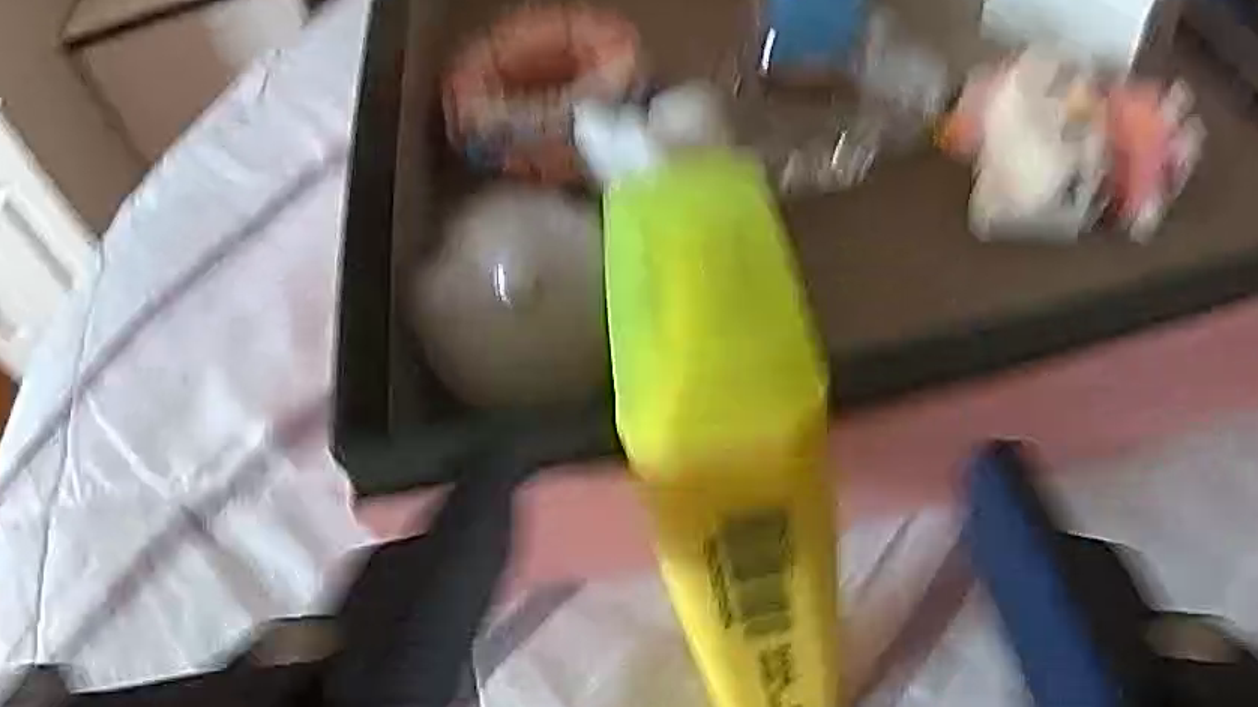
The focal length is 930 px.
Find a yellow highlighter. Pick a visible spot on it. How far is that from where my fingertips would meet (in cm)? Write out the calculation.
Where the fingertips would meet: pixel (730, 461), depth ≈ 13.1 cm
Yellow highlighter: pixel (718, 355), depth ≈ 9.3 cm
Ahead = object depth - fingertip depth = 9.3 - 13.1 = -3.8 cm
Right of the fingertips ≈ -0.1 cm
Down from the fingertips ≈ -2.1 cm
Distance = √(ahead² + right² + down²) = √((-3.8)² + (-0.1)² + (-2.1)²) = 4.3 cm
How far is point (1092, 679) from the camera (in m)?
0.071
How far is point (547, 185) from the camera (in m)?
0.212
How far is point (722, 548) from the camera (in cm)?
10.1
